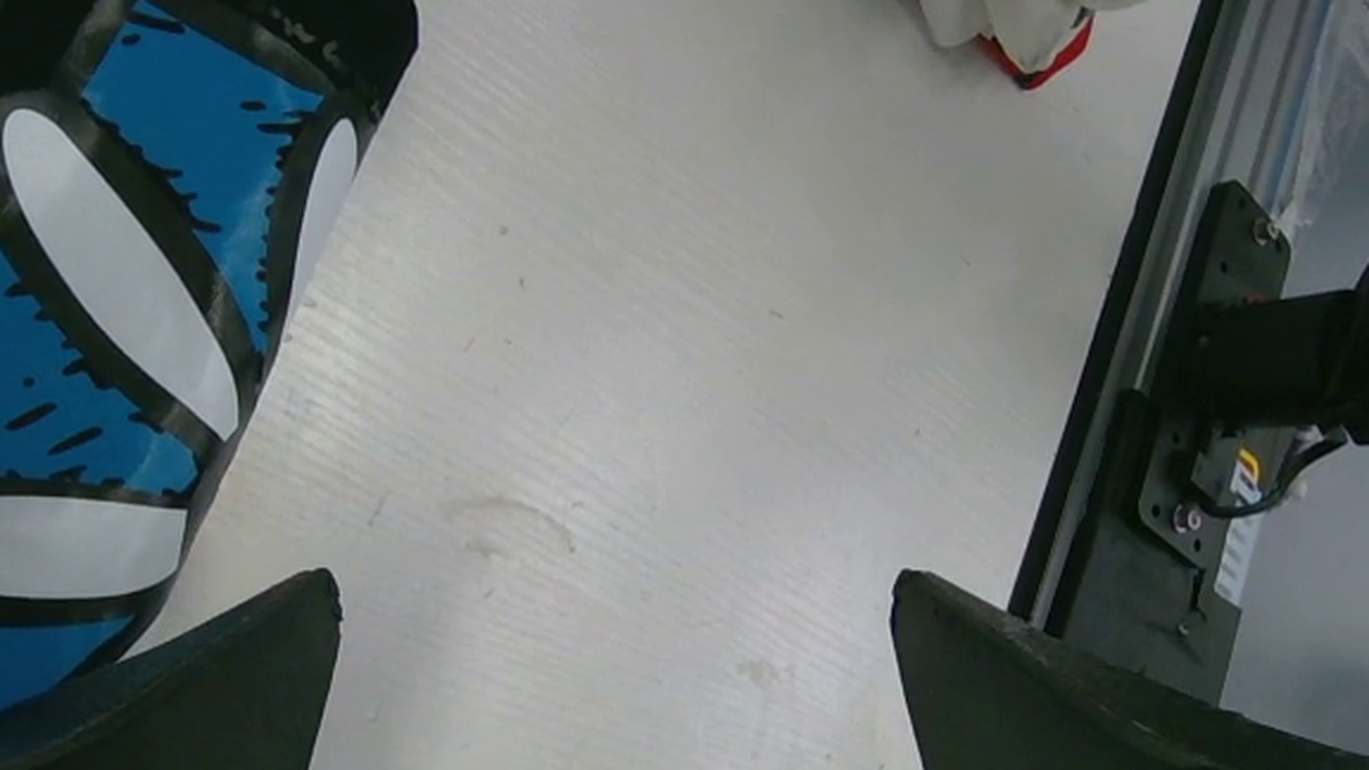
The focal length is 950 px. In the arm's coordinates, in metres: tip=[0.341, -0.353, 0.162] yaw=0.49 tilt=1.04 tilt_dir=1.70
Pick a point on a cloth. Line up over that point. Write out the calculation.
Cloth: at (1027, 5)
Where the gripper would land: (339, 572)
Error right in the picture: about 0.251 m
Error up in the picture: about 0.218 m
Picture right, in the arm's axes = (cos(yaw), sin(yaw)) = (cos(0.49), sin(0.49)) = (0.882, 0.471)
Picture up, in the arm's axes = (-sin(yaw), cos(yaw)) = (-0.471, 0.882)
Move = error right * picture right + error up * picture up = 0.251 * (0.882, 0.471) + 0.218 * (-0.471, 0.882) = (0.119, 0.310) m
Target = tip + move = (0.341, -0.353) + (0.119, 0.310) = (0.460, -0.043) m
Distance to move = sqrt(0.119^2 + 0.310^2) = 0.332 m
Lined up to begin with (within 0.02 m)? 0.332 >= 0.02, so no
